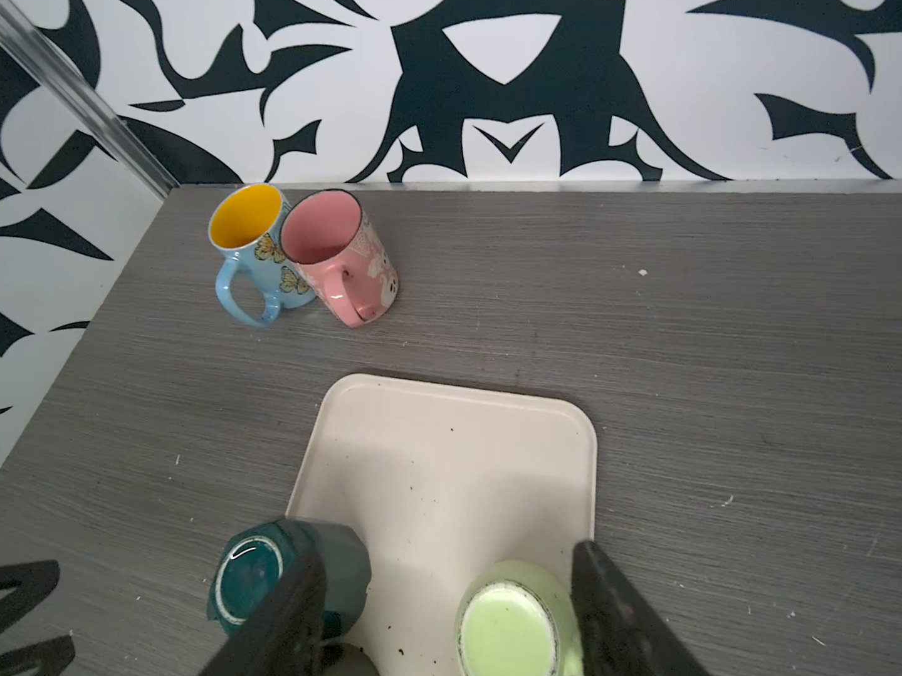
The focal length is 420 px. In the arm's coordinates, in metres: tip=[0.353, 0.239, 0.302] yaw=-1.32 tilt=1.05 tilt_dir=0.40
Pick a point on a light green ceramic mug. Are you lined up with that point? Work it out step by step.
Light green ceramic mug: at (514, 623)
Going straight down, the gripper lands at: (525, 585)
Error right in the picture ≈ -0.008 m
Error up in the picture ≈ -0.016 m
Picture right, in the arm's axes = (cos(yaw), sin(yaw)) = (cos(-1.32), sin(-1.32)) = (0.248, -0.969)
Picture up, in the arm's axes = (-sin(yaw), cos(yaw)) = (0.969, 0.248)
Move = error right · picture right + error up · picture up = -0.008 · (0.248, -0.969) + (-0.016) · (0.969, 0.248) = (-0.017, 0.004) m
New position = tip + move = (0.353, 0.239) + (-0.017, 0.004) = (0.336, 0.243) m
Distance to move = √((-0.017)² + 0.004²) = 0.017 m
Lined up (within 0.02 m)? 0.017 < 0.02, so yes
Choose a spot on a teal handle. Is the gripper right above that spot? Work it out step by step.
Teal handle: at (230, 265)
Going straight down, the gripper lands at: (525, 585)
Error right in the picture ≈ -0.266 m
Error up in the picture ≈ 0.266 m
Picture right, in the arm's axes = (cos(yaw), sin(yaw)) = (cos(-1.32), sin(-1.32)) = (0.248, -0.969)
Picture up, in the arm's axes = (-sin(yaw), cos(yaw)) = (0.969, 0.248)
Move = error right · picture right + error up · picture up = -0.266 · (0.248, -0.969) + 0.266 · (0.969, 0.248) = (0.192, 0.324) m
New position = tip + move = (0.353, 0.239) + (0.192, 0.324) = (0.545, 0.563) m
Distance to move = √(0.192² + 0.324²) = 0.377 m
Lined up (within 0.02 m)? 0.377 ≥ 0.02, so no
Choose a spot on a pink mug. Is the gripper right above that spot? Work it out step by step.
Pink mug: at (343, 265)
Going straight down, the gripper lands at: (525, 585)
Error right in the picture ≈ -0.141 m
Error up in the picture ≈ 0.243 m
Picture right, in the arm's axes = (cos(yaw), sin(yaw)) = (cos(-1.32), sin(-1.32)) = (0.248, -0.969)
Picture up, in the arm's axes = (-sin(yaw), cos(yaw)) = (0.969, 0.248)
Move = error right · picture right + error up · picture up = -0.141 · (0.248, -0.969) + 0.243 · (0.969, 0.248) = (0.200, 0.197) m
New position = tip + move = (0.353, 0.239) + (0.200, 0.197) = (0.553, 0.436) m
Distance to move = √(0.200² + 0.197²) = 0.281 m
Lined up (within 0.02 m)? 0.281 ≥ 0.02, so no
